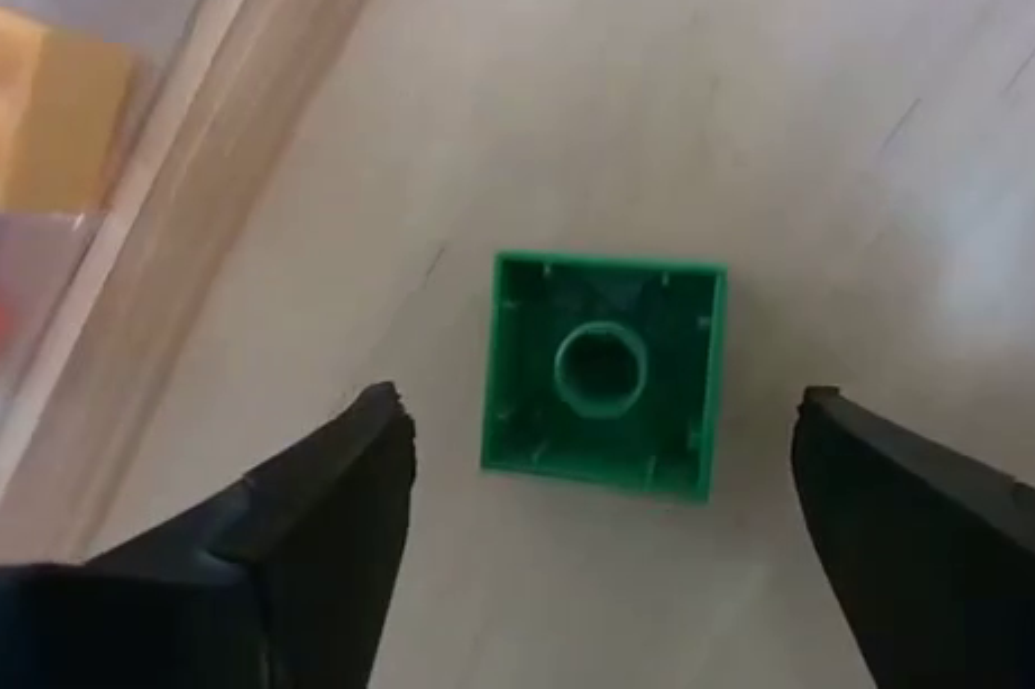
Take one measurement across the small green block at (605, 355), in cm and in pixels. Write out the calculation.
Physical span ≈ 3.5 cm
Endpoints: (596, 481), (612, 259)
Apparent span = √((612 - 596)² + (481 - 259)²) = 223 px
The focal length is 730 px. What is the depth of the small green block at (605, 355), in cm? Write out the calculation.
Distance = focal length · physical span / apparent span = 730 · 3.5 / 223 = 11.5 cm
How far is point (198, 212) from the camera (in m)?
0.138
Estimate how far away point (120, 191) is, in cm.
14.1
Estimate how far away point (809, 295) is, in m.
0.116
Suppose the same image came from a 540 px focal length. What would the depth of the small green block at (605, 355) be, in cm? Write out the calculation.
Distance = focal length · physical span / apparent span = 540 · 3.5 / 223 = 8.5 cm
